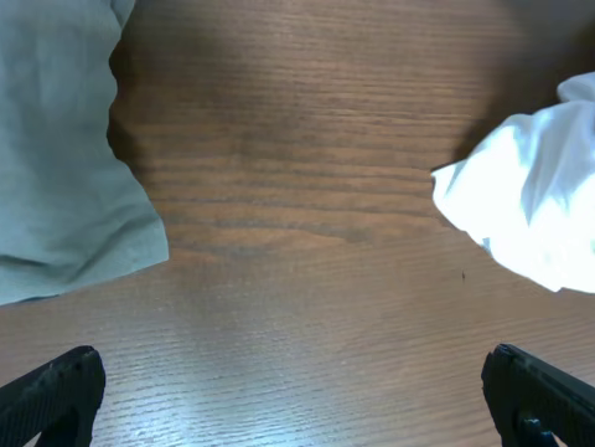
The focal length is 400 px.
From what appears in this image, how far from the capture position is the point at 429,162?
1.039 feet

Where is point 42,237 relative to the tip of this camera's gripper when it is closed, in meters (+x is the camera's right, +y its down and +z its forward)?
(-0.106, -0.028, 0.073)

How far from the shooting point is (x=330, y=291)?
28.5 cm

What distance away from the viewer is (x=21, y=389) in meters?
0.070

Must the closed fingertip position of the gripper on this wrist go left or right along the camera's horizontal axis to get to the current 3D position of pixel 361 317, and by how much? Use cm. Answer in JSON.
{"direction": "right", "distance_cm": 4.7}

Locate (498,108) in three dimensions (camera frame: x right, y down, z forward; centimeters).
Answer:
(17.1, -9.7, 34.0)

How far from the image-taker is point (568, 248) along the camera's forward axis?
0.277 meters

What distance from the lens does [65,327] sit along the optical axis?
238mm

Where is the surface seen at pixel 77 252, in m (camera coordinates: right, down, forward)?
(-0.096, 0.013, 0.174)

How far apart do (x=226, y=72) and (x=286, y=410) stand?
23.4 cm

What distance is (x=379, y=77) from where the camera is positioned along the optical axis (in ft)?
1.025

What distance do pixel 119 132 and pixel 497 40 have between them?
0.318m

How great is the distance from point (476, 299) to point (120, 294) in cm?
26.0

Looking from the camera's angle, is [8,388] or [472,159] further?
[472,159]

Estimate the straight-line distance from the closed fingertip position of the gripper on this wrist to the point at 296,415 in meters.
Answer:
0.199

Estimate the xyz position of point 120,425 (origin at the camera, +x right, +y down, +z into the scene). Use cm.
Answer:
(-10.7, 12.2, 24.1)

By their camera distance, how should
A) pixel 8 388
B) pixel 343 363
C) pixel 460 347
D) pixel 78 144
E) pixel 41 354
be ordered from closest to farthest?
pixel 8 388 < pixel 78 144 < pixel 41 354 < pixel 343 363 < pixel 460 347

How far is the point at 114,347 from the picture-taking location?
0.802 feet

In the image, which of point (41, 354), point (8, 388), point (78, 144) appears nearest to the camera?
point (8, 388)

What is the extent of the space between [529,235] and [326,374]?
0.580 ft

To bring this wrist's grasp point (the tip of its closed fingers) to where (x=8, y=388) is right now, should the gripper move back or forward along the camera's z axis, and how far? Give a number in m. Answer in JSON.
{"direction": "back", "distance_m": 0.025}

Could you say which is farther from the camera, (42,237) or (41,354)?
(41,354)

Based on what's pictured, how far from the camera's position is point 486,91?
0.338m

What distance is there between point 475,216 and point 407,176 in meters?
0.060

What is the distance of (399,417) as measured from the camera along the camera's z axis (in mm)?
289

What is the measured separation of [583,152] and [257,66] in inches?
8.83
